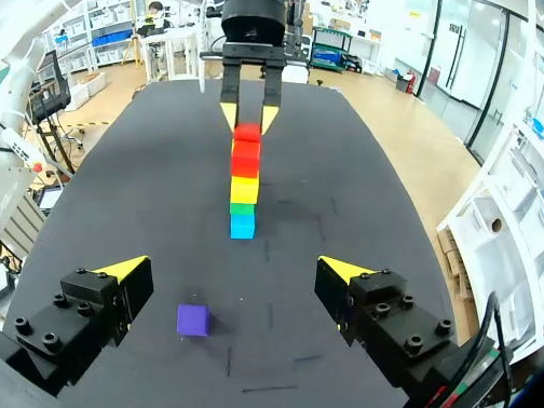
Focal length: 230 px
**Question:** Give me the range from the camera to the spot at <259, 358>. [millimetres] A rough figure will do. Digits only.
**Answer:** 208

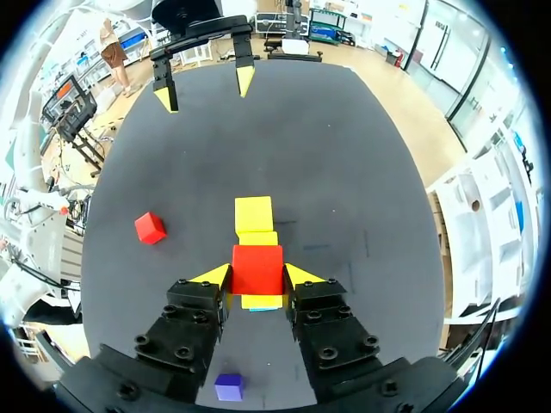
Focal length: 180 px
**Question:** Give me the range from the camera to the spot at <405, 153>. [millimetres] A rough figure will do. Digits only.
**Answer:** 285

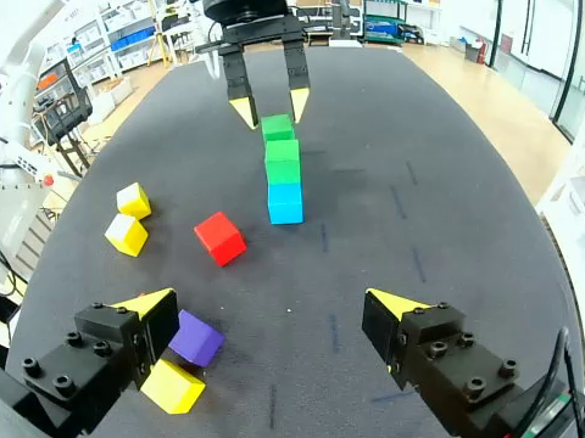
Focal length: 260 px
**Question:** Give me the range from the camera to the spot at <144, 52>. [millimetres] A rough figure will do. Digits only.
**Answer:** 3136

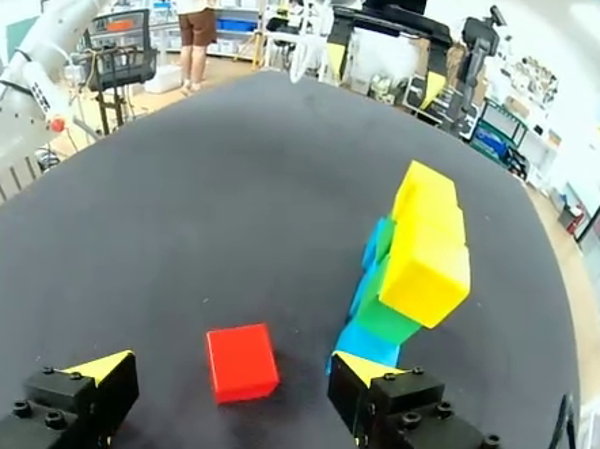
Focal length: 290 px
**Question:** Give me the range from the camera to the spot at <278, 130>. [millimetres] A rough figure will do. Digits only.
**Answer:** 360

